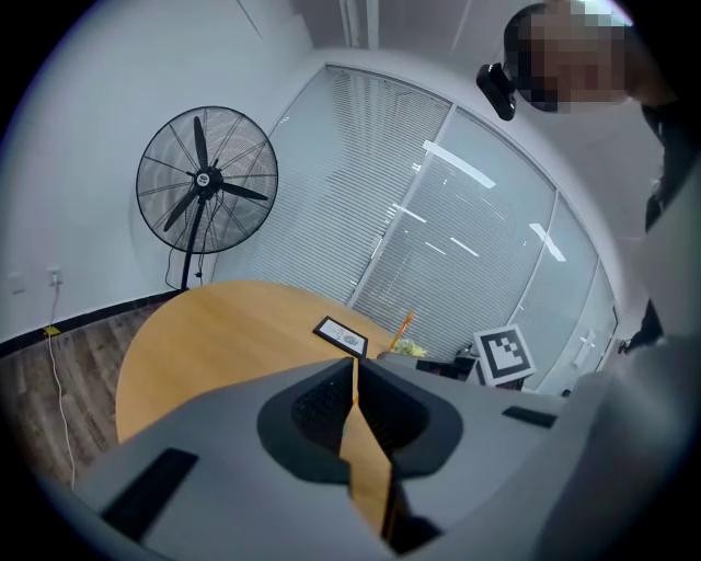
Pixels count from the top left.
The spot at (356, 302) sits 1.020 metres from the camera.
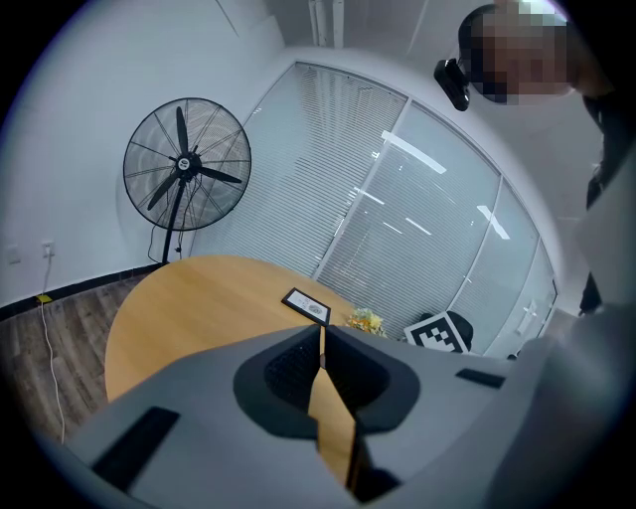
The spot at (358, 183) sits 0.936 metres from the camera.
